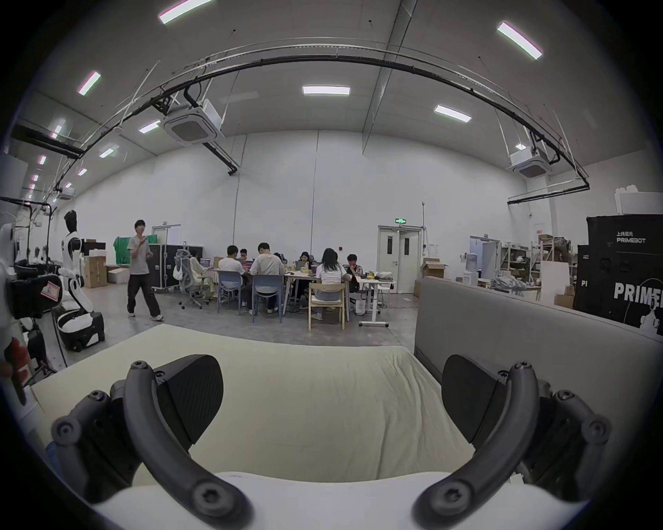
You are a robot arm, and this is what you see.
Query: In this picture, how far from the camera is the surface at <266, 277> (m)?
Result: 2.99 m from the camera.
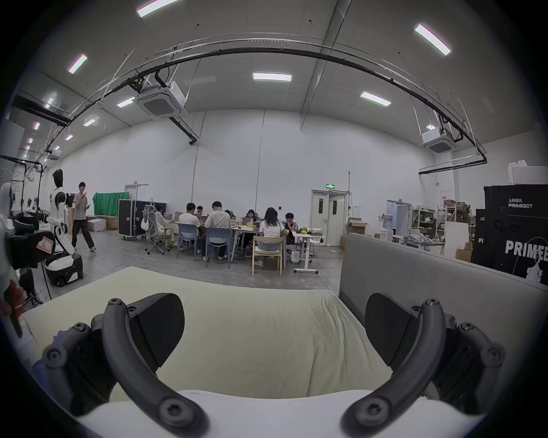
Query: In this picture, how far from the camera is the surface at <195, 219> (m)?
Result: 3.29 m from the camera.
